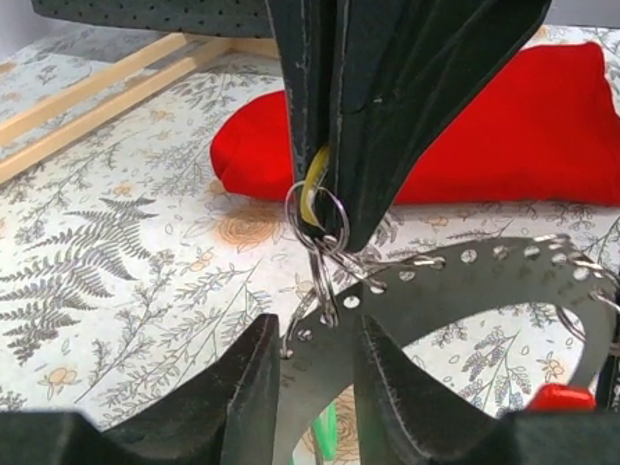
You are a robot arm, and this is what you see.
how much distance between gripper fingers and the cloth at (530, 145)
27.4 centimeters
